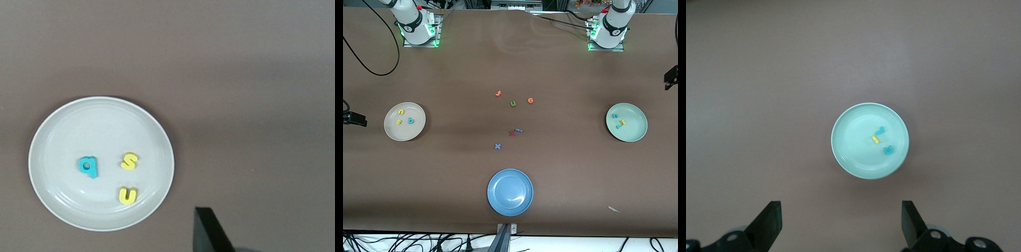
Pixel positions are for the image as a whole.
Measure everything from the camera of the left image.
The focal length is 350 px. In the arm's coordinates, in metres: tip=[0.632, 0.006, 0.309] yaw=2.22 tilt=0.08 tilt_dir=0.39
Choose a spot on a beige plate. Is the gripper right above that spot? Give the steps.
Beige plate: at (59, 188)
Going straight down, the gripper lands at: (112, 88)
Error right in the picture ≈ -0.077 m
Error up in the picture ≈ -0.144 m
Picture right, in the arm's axes = (cos(yaw), sin(yaw)) = (cos(2.22), sin(2.22)) = (-0.605, 0.797)
Picture up, in the arm's axes = (-sin(yaw), cos(yaw)) = (-0.797, -0.605)
Move = error right × picture right + error up × picture up = -0.077 × (-0.605, 0.797) + (-0.144) × (-0.797, -0.605) = (0.161, 0.026) m
New position = tip + move = (0.632, 0.006) + (0.161, 0.026) = (0.793, 0.032) m
Distance to move = √(0.161² + 0.026²) = 0.163 m
Lined up (within 0.02 m)? 0.163 ≥ 0.02, so no
